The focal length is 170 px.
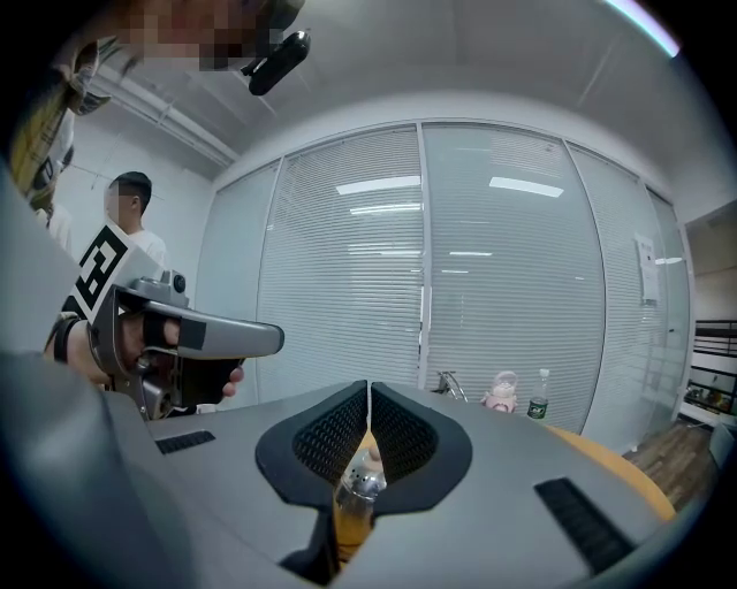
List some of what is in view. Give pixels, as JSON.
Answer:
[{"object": "kettle", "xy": [359, 482]}]

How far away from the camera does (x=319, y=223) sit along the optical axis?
0.968 m

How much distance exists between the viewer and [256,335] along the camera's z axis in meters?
0.106

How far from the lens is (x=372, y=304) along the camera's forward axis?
855mm

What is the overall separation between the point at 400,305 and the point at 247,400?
50.89 inches

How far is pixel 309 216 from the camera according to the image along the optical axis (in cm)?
99.3

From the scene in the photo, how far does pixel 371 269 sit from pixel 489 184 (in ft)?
2.618

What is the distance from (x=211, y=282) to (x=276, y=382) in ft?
3.572

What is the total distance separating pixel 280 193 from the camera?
3.560 ft

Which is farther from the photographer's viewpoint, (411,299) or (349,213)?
(349,213)

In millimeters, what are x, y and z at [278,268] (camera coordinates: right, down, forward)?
(-579, -166, 1020)

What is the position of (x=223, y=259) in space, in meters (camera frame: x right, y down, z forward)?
(-1.223, -0.298, 1.195)

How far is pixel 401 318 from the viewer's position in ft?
2.681

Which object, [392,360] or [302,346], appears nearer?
[392,360]

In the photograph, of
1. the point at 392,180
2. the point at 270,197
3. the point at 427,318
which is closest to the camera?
the point at 427,318

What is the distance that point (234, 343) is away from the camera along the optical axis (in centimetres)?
9.3

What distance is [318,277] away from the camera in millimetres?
940

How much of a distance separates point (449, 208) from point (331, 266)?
69.2cm
